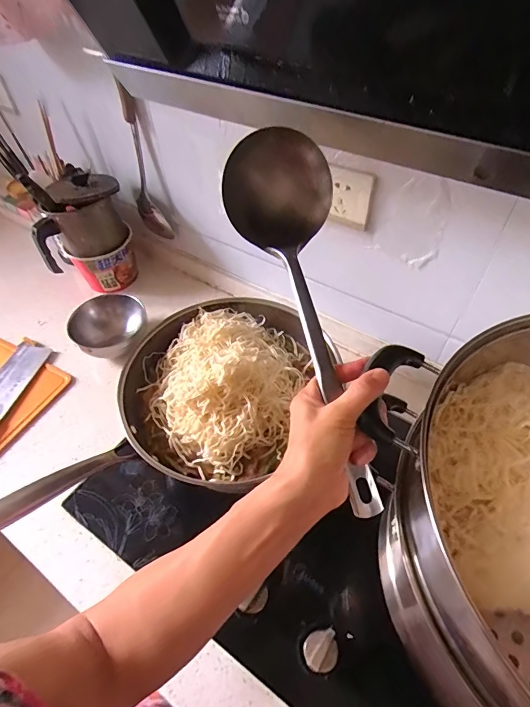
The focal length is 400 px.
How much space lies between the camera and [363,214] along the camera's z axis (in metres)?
0.59

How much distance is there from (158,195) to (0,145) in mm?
357

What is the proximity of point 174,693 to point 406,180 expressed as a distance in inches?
27.28

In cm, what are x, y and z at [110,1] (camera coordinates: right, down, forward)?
(-13.9, -31.7, 35.9)

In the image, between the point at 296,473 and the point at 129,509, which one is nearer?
the point at 296,473

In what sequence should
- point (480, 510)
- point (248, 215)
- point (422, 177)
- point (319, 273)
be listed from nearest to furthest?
point (480, 510)
point (248, 215)
point (422, 177)
point (319, 273)

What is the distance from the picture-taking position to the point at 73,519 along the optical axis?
0.59 metres

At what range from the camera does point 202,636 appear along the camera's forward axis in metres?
0.30

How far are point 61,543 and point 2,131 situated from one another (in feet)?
3.29

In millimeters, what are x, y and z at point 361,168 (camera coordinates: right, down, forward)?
(132, -254, 549)

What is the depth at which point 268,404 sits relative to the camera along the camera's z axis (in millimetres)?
537

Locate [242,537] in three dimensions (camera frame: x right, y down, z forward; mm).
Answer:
(-17, 136, 295)

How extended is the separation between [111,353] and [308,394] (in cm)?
50.4

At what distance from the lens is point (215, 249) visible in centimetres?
89.3

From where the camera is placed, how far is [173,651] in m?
0.29

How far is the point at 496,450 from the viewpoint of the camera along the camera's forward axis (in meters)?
0.34

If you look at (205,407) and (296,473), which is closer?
(296,473)

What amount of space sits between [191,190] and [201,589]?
0.75 meters

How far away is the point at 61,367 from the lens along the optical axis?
0.80 meters

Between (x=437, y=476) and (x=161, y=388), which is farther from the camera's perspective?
(x=161, y=388)

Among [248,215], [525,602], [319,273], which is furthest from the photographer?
[319,273]

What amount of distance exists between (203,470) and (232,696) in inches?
10.20

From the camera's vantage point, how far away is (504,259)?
1.705 feet
